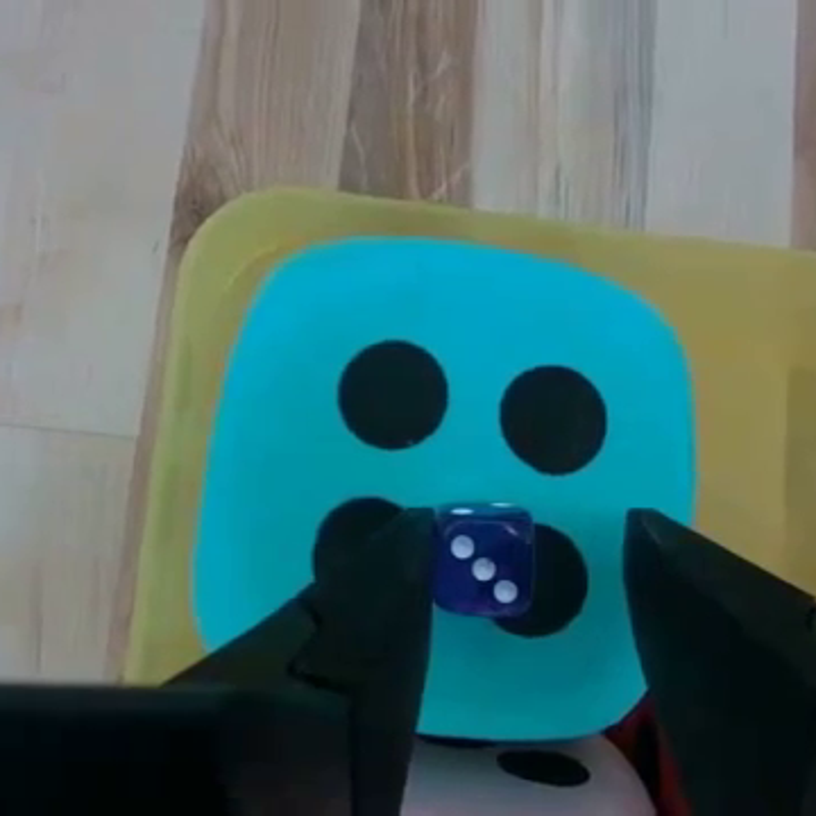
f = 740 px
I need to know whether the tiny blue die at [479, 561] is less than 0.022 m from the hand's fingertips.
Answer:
Yes.
